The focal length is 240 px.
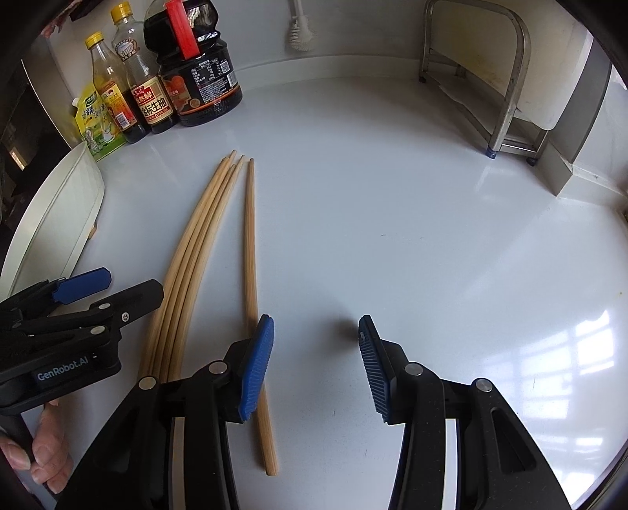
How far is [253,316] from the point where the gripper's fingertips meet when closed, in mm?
39

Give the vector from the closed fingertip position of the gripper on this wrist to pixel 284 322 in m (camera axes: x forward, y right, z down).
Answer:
(0.004, -0.018, -0.006)

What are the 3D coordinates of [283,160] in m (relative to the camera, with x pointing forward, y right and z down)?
(0.198, -0.029, -0.095)

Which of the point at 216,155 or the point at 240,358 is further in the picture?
the point at 216,155

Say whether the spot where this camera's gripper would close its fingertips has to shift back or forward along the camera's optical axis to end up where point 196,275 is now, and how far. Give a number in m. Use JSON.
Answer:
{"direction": "forward", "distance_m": 0.020}

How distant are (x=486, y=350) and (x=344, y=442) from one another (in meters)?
0.096

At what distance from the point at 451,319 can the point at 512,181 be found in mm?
166

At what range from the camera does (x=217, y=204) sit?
0.177 meters

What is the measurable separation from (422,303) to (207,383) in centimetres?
11.7

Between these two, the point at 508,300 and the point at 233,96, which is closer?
the point at 508,300

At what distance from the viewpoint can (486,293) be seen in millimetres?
126

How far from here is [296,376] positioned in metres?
0.119

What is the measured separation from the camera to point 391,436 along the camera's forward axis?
0.098 meters

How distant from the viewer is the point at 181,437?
0.103 m

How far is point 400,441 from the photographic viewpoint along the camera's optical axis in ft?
0.315

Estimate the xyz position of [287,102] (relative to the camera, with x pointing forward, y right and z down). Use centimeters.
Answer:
(26.0, -3.7, -21.4)

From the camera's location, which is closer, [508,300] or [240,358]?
[240,358]

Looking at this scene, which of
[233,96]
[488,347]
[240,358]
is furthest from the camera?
[233,96]

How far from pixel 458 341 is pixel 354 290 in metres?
0.070

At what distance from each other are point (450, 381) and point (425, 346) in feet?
0.148

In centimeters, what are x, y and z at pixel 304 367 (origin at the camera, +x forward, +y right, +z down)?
(12.1, -0.6, 5.3)

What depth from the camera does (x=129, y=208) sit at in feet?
0.671

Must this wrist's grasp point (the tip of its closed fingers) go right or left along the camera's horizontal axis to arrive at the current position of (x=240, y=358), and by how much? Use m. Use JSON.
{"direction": "left", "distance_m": 0.030}

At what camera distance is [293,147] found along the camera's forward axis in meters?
0.206

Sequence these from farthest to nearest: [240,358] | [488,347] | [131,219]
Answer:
[131,219]
[488,347]
[240,358]

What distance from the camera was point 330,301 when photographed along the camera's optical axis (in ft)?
0.447
